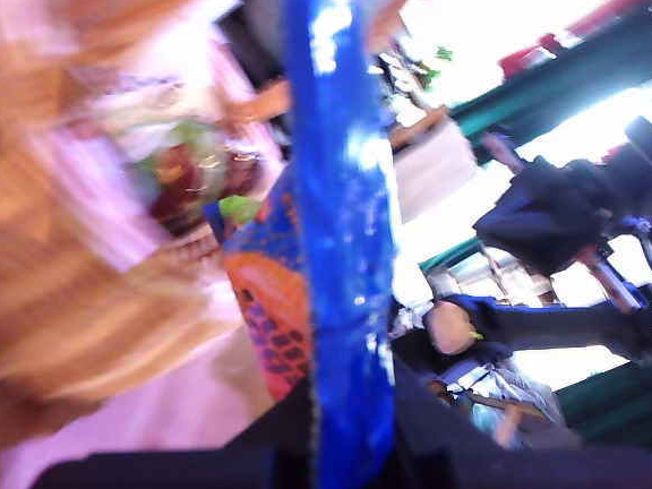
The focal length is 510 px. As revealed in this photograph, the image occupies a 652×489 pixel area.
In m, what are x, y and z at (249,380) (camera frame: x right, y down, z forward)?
(-0.060, 0.108, 0.408)

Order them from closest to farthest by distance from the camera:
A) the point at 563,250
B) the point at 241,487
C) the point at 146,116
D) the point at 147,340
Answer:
1. the point at 241,487
2. the point at 147,340
3. the point at 146,116
4. the point at 563,250

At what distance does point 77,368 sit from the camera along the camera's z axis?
20.8cm

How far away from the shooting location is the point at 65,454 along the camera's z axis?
0.832ft

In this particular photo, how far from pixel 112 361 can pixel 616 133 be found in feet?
1.152

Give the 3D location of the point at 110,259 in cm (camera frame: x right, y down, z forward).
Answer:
(-7.5, 0.5, 18.2)

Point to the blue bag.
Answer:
(334, 246)

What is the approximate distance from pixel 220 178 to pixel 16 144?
0.142 metres

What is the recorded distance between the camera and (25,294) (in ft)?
0.583

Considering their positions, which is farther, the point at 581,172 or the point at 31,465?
the point at 581,172

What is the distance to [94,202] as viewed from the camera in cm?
17.7

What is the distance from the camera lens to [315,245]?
0.233ft

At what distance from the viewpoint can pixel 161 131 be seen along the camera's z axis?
28.3cm

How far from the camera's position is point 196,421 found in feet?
1.111

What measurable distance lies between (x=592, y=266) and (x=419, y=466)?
13.11 inches

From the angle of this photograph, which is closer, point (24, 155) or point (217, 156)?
point (24, 155)

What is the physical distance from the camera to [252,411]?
1.297ft

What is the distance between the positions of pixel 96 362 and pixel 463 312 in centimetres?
42.4
